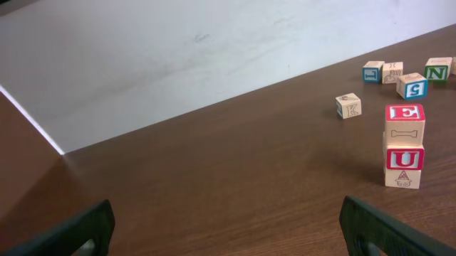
Input: Based on this wrist cam shot, is the numbered block at (412, 82) left of where the TCP is now?
Output: No.
